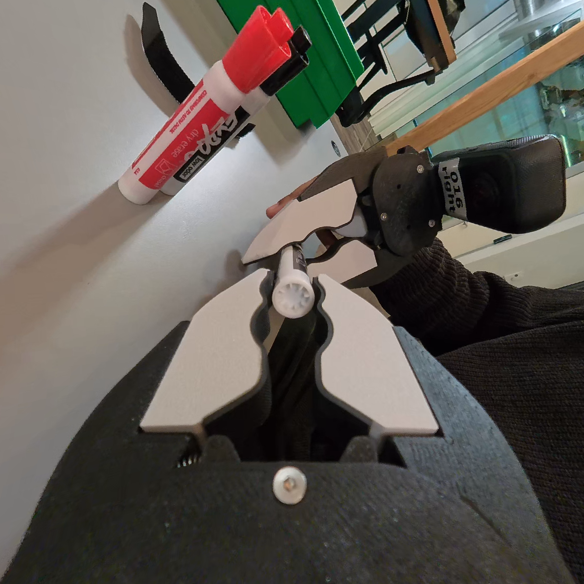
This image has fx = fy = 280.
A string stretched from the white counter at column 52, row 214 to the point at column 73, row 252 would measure 1.9 centimetres.
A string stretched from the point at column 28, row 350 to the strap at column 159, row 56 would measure 22.5 centimetres.
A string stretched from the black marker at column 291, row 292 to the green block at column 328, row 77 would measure 37.9 centimetres.
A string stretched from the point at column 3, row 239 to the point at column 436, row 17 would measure 174.3 centimetres.
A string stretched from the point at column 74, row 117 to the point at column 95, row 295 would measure 10.5 centimetres.
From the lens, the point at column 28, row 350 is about 11.0 centimetres away.
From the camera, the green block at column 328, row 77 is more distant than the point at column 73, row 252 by 23.6 centimetres.
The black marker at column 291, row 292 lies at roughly 12.2 centimetres from the camera.
